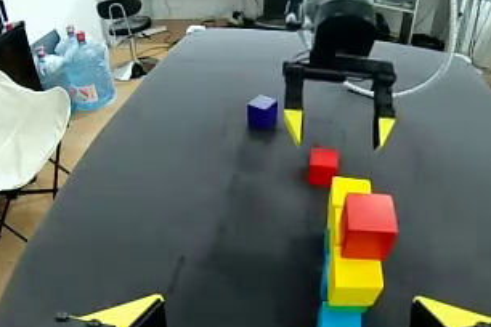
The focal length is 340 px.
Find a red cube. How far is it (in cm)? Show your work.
Pixel: (369, 212)
Edge pixels: (369, 194), (369, 258)
Span in the image = 258 - 194 = 64 px
Physical span ~ 4.1 cm
Depth = focal length * physical span / span in the image = 340 * 4.1 / 64 = 21.8 cm
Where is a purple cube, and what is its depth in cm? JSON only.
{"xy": [262, 111], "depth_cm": 44.1}
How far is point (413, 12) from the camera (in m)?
2.460
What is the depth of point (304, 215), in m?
0.352
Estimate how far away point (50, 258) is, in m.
0.284
